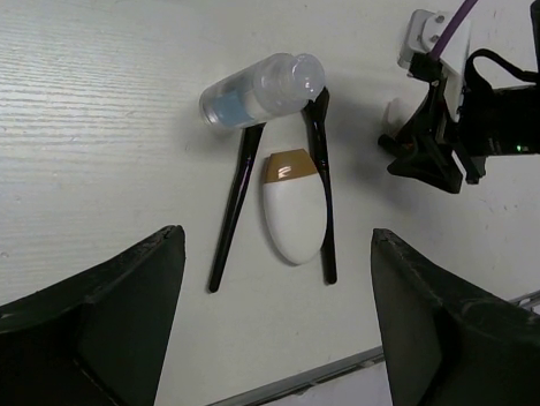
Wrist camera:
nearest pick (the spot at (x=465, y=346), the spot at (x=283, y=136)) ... The spot at (x=465, y=346).
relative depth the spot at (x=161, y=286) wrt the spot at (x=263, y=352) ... -26 centimeters.
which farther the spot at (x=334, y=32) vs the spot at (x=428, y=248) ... The spot at (x=428, y=248).
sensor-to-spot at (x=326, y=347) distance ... 43 centimeters.
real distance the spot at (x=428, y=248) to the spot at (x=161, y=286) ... 45 centimeters.
